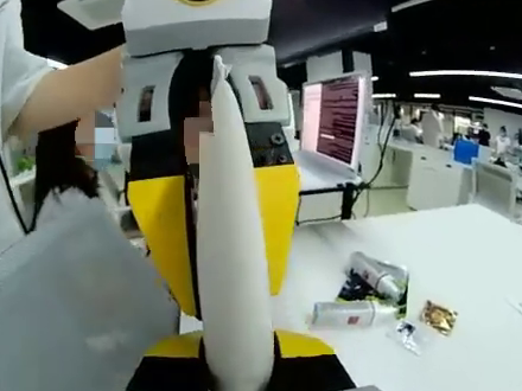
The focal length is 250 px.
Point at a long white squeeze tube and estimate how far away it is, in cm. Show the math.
Position in the image: (229, 293)
Opposite edges: (197, 257), (265, 251)
Size in the image = √((265 - 197)² + (257 - 251)²) = 68 px
Actual size ≈ 2.1 cm
Depth = focal length · actual size / size in the image = 250 · 2.1 / 68 = 7.7 cm
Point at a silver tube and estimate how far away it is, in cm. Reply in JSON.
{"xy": [348, 314], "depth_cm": 30.0}
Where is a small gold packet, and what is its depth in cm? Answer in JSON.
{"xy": [440, 318], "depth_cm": 27.6}
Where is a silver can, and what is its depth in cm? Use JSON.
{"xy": [380, 275], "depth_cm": 35.6}
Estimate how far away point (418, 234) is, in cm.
54.2
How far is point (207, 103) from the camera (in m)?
0.13
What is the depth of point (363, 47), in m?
3.75
